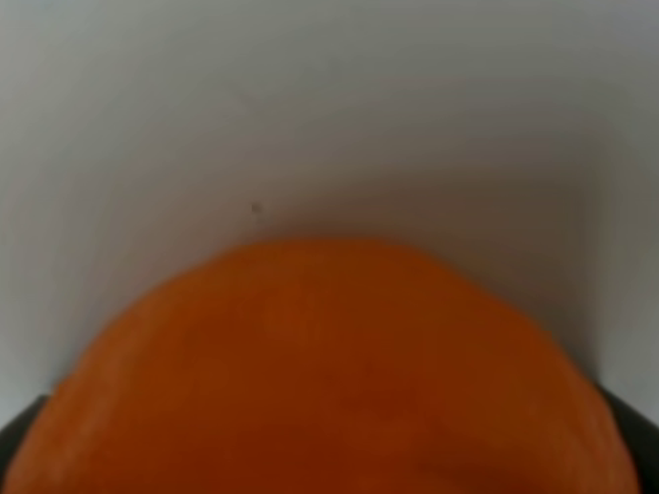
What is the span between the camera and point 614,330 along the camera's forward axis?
0.404 feet

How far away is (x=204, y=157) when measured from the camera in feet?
0.336

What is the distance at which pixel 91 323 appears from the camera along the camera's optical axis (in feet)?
0.376

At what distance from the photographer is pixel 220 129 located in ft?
0.331

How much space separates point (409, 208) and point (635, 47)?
0.033 metres

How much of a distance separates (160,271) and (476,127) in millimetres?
46

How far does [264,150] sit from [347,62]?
16mm

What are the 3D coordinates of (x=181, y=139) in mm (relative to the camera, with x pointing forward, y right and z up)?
(101, -19, 14)

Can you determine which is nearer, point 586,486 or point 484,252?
point 586,486

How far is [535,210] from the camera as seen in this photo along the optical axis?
0.360 ft

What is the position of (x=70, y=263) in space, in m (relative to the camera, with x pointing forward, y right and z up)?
(0.109, -0.035, -0.002)

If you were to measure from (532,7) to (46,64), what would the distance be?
58 millimetres

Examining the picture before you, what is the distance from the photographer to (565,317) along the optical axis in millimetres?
121

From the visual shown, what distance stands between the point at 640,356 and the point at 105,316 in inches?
3.17

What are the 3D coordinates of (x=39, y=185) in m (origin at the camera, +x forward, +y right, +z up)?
(0.103, -0.037, 0.008)

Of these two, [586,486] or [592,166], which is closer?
[586,486]

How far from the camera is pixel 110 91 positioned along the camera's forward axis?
0.320 feet

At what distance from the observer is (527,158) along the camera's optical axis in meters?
0.106

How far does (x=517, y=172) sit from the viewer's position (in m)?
0.106

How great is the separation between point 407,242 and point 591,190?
2.5 centimetres
